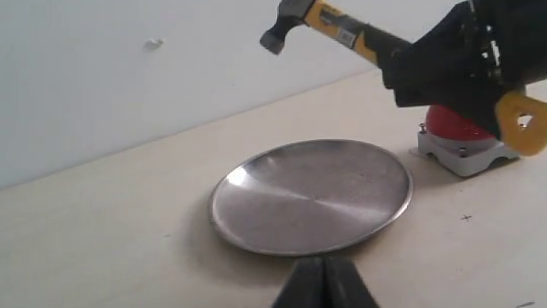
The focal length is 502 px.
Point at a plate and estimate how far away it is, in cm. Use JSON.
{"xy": [309, 196], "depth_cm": 52.0}
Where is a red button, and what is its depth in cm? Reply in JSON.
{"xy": [452, 125], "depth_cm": 51.1}
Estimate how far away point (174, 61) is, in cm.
67.2
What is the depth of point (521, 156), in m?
0.533
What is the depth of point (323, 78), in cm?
79.4
